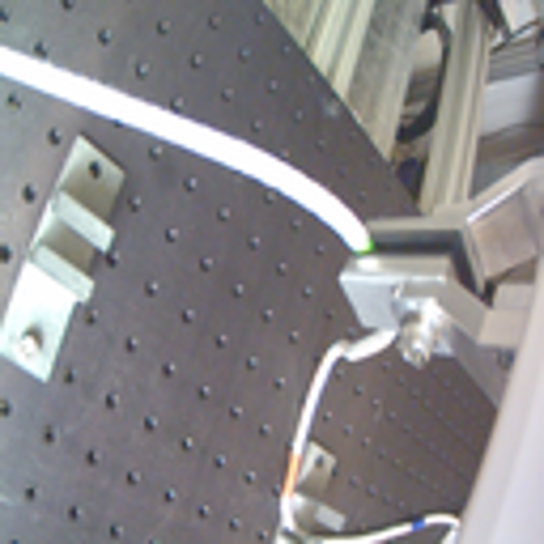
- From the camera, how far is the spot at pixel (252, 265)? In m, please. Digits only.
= 0.277
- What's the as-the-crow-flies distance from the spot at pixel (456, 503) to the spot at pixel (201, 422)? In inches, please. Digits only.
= 12.5
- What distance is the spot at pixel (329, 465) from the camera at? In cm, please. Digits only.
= 31.2
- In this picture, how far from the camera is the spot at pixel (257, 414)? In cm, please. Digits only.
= 27.8
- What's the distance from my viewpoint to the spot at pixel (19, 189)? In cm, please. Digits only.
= 19.4
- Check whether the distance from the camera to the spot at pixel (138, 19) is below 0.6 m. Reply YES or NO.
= YES.
